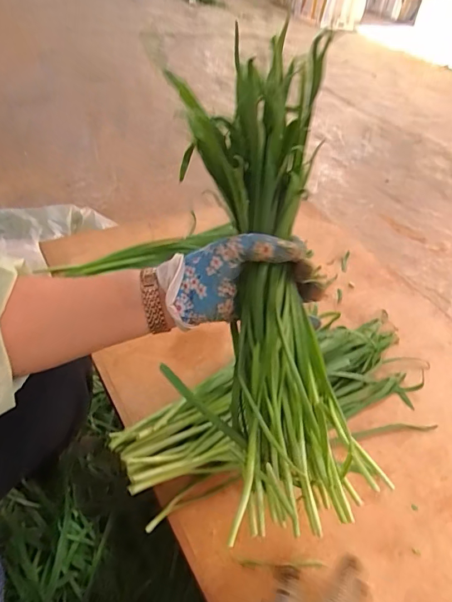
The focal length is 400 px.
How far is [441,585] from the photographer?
43.0 cm

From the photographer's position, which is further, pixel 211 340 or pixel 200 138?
pixel 211 340

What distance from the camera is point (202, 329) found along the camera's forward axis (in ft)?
2.08

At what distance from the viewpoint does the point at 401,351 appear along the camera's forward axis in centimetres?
66.6

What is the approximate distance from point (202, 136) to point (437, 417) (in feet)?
1.68

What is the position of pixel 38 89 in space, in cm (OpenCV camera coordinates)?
(-90.9, -102.4, 192.5)

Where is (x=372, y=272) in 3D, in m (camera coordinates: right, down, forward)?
(0.293, -0.056, 0.796)

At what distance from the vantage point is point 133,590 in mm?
517

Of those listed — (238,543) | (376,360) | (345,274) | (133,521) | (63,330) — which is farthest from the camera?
(345,274)

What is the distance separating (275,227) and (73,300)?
0.19 meters

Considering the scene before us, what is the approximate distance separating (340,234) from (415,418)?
0.45 m

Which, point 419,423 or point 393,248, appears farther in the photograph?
point 393,248

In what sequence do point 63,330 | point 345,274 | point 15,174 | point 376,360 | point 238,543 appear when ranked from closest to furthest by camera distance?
point 63,330, point 238,543, point 376,360, point 345,274, point 15,174

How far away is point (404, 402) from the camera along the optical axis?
59.8 cm

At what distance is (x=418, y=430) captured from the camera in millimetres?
560

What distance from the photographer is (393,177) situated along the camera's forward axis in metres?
1.88

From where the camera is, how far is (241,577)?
411 mm

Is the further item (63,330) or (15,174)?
(15,174)

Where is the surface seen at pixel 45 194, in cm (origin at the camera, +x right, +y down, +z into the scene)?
(-64.1, -38.0, 141.7)

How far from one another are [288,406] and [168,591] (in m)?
0.37

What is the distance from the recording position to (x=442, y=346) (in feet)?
2.27

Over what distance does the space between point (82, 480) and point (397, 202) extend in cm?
166.1

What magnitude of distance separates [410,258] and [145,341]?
4.106 ft
